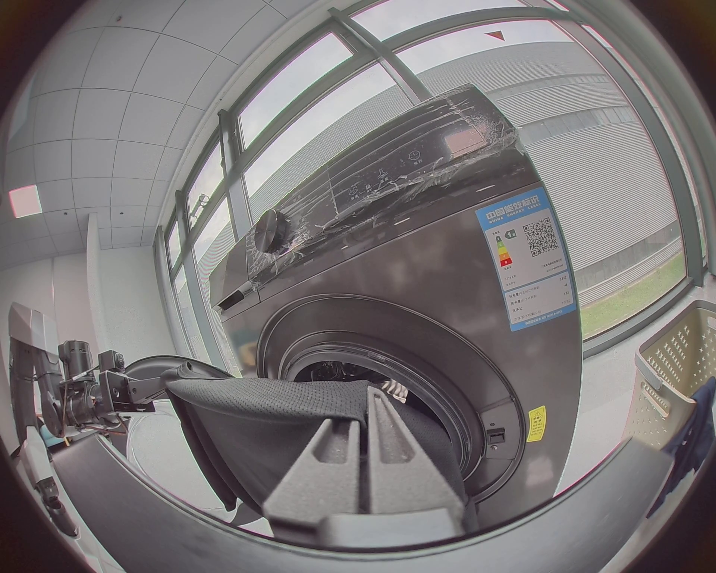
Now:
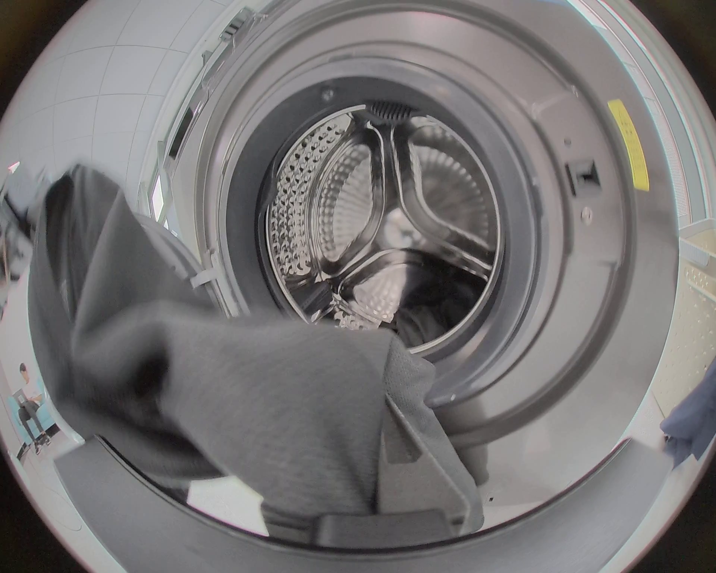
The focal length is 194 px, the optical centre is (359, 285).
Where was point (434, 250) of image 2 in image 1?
hidden
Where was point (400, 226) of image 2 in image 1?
hidden
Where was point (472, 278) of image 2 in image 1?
hidden
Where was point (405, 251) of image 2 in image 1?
hidden
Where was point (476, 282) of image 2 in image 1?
hidden
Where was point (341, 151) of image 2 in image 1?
hidden
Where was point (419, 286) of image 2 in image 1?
hidden
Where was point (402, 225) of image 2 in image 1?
hidden
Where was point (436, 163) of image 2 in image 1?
hidden
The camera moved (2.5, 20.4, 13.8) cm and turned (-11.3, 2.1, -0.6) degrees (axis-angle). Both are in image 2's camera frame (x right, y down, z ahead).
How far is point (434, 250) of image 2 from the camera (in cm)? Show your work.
Match in image 1: hidden, so can't triangulate
Depth ≈ 38.1 cm
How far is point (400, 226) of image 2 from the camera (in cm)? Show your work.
Match in image 1: hidden, so can't triangulate
Depth ≈ 39.1 cm
